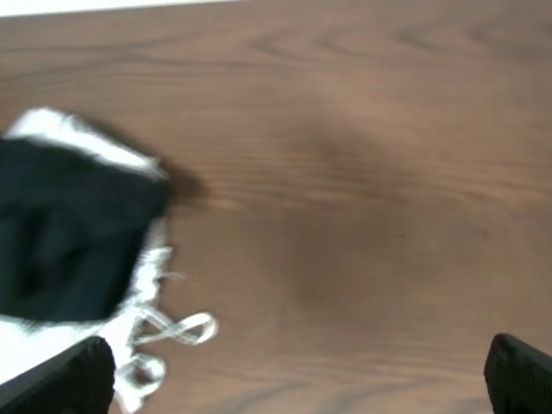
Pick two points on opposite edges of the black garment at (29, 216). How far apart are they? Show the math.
Actual span ≈ 14.5 cm
Endpoints: (14, 315), (40, 146)
Span in pixels = sqrt((40 - 14)^2 + (315 - 146)^2) = 171 px
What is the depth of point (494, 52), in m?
0.503
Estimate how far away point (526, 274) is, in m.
0.387
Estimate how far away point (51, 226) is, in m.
0.307
